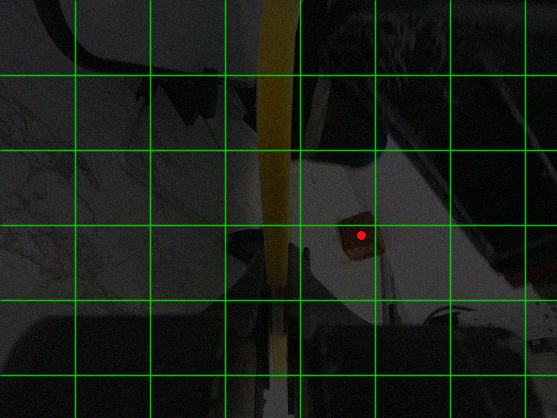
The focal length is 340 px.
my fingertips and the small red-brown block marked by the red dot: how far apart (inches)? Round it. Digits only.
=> 16
